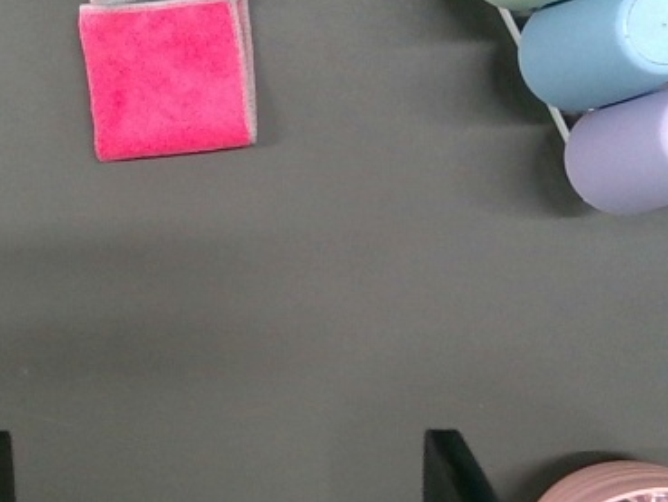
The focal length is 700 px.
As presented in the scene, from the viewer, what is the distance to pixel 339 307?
574 mm

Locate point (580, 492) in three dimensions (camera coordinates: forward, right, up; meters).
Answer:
(0.565, 0.184, -0.181)

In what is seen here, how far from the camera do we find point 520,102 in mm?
543

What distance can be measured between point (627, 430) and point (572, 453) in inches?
1.90

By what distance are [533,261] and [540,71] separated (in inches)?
6.79

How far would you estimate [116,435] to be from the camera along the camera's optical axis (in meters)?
0.590

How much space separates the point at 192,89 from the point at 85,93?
86mm

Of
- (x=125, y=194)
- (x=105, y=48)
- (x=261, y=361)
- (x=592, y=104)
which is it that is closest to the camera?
(x=592, y=104)

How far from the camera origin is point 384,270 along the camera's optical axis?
0.569m

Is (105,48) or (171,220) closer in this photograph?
(105,48)

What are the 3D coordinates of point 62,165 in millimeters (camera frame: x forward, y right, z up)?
(525, -212, 66)

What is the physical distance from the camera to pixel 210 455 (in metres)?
0.601

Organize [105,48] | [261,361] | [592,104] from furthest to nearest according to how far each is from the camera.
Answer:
[261,361] > [105,48] > [592,104]

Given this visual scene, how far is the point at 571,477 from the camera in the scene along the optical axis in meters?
0.597

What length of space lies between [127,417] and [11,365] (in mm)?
107

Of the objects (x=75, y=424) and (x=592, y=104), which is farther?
(x=75, y=424)

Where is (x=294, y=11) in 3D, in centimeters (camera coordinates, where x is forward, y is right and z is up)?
(51.0, -3.0, 17.7)

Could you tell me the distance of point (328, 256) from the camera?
56.3 centimetres

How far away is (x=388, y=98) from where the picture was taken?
53.3 centimetres

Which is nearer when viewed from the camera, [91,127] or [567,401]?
[91,127]

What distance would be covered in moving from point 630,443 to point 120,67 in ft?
1.691

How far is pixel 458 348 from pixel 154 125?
0.991 feet

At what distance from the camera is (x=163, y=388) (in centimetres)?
58.2
